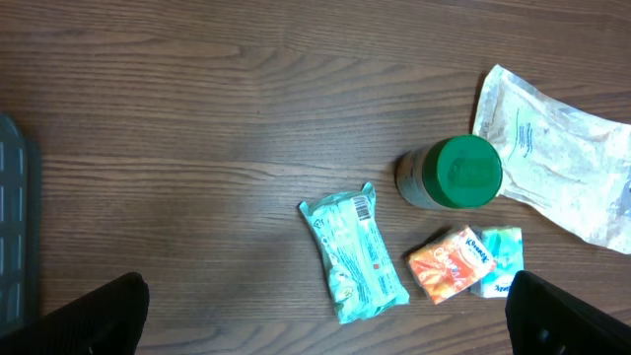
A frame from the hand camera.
Of the grey bin at column 15, row 227 and the orange pack at column 449, row 263, the camera is closer to the grey bin.
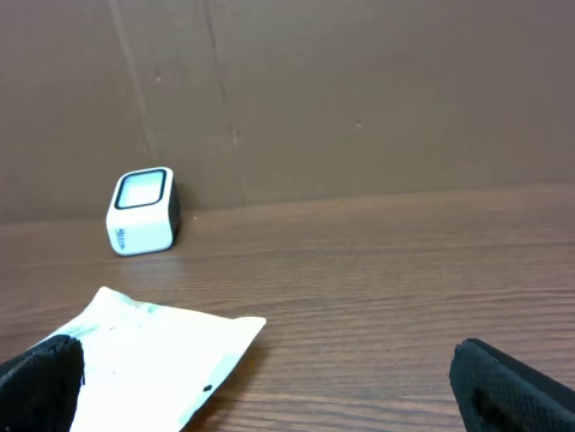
Of the white pouch at column 140, row 359 and the brown cardboard wall at column 370, row 97, the camera is closer to the white pouch.
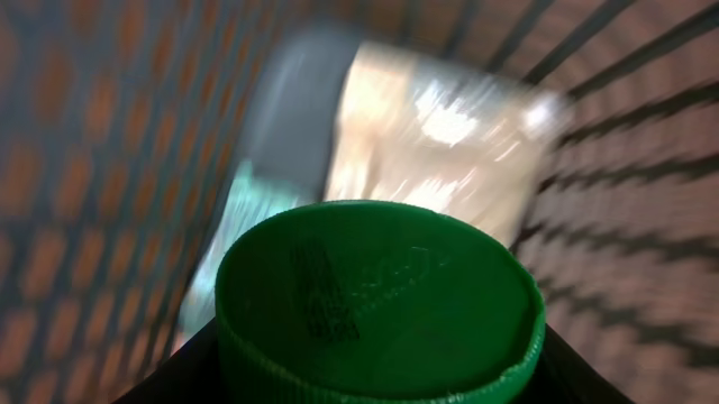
Of point column 471, row 149 and point column 620, row 385, the camera is closer to point column 620, row 385.
